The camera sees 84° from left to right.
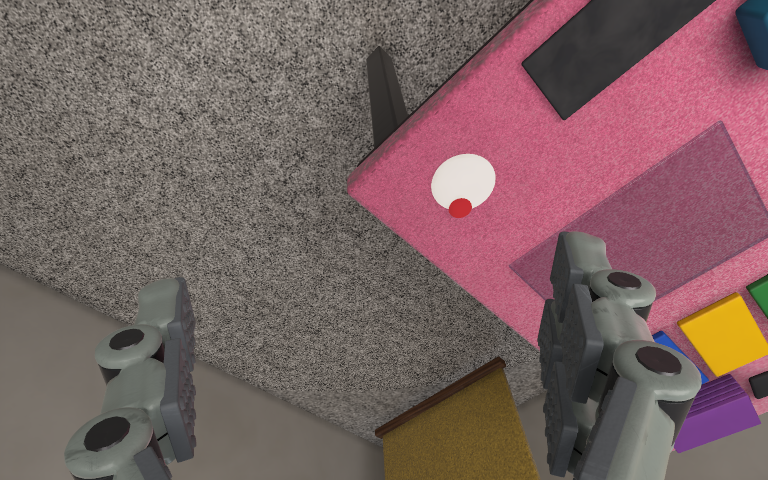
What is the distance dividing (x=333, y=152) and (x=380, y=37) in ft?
1.207

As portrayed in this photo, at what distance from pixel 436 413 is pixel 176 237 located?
133.2 centimetres

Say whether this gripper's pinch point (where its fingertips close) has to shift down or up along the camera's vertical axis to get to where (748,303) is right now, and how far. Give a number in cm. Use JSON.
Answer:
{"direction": "down", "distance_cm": 9.7}

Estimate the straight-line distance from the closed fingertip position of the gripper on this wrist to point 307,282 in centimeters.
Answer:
157.3

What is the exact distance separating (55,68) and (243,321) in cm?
106.2

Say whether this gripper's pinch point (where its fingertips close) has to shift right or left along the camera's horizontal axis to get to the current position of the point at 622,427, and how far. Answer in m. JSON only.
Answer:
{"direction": "right", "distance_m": 0.043}

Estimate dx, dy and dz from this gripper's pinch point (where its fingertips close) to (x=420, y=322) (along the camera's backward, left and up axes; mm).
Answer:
(-1708, -161, -337)

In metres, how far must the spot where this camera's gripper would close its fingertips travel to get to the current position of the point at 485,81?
0.449

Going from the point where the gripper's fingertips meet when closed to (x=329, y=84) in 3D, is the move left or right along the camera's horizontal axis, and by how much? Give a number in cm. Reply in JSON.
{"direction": "left", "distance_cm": 15.4}

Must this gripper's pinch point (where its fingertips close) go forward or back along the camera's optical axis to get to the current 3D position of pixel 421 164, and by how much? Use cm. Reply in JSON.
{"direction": "forward", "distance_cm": 43.6}

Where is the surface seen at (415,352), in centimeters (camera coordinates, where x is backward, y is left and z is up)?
(-196.8, -14.4, -51.5)

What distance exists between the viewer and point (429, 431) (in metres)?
1.927

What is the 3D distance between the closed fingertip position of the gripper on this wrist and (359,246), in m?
1.451

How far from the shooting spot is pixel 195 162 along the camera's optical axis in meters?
1.361

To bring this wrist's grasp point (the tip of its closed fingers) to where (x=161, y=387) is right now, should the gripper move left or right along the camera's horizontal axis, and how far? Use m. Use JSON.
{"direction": "left", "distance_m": 0.046}

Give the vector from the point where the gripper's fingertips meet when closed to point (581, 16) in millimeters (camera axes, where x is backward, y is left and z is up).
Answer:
(-333, -223, 267)

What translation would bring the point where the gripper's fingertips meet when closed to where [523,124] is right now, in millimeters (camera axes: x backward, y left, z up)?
(-411, -184, 168)

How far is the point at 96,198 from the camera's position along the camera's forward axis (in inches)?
55.74

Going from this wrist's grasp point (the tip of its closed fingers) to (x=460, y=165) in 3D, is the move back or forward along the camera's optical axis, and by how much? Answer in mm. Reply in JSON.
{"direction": "forward", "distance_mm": 439}

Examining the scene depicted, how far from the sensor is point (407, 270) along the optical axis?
5.495 feet
